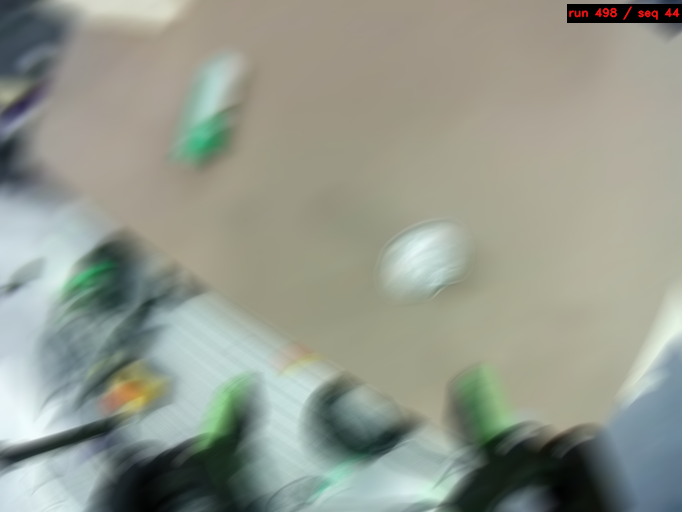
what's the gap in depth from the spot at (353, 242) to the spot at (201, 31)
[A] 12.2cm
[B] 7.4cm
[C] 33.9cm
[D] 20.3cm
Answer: B
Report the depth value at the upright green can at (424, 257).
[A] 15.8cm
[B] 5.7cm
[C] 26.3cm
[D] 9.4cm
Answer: C
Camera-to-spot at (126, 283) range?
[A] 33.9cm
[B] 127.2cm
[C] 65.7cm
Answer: C
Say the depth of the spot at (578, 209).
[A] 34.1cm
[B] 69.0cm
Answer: A
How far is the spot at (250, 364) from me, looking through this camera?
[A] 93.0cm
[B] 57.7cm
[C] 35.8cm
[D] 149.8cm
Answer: B
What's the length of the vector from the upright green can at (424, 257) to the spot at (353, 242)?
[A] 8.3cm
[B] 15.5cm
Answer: B
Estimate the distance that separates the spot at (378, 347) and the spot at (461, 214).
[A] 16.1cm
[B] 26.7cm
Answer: A
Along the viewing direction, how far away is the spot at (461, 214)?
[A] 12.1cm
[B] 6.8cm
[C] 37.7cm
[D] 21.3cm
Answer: C
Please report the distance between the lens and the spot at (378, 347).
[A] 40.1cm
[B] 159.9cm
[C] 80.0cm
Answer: A
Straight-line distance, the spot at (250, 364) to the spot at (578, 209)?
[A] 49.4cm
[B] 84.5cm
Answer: A
